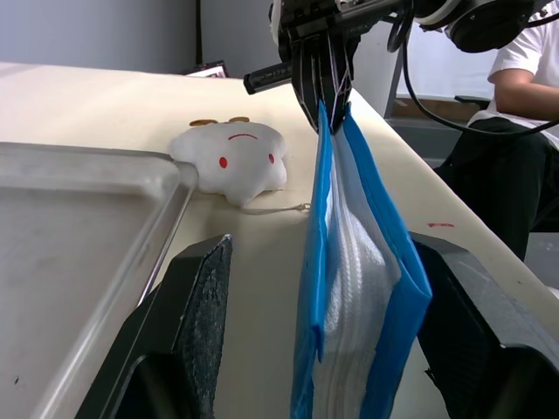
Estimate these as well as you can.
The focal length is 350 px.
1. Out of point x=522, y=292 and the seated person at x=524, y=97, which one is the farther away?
It's the seated person at x=524, y=97.
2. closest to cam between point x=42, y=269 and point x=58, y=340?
That's point x=58, y=340.
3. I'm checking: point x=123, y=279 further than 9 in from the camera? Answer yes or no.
No.
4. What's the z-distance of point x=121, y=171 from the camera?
10.5 in.
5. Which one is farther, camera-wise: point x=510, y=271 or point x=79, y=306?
Point x=510, y=271 is farther.
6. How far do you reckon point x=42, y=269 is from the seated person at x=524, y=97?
45.2 in or so.
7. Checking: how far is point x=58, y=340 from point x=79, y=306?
About 0.7 in apart.
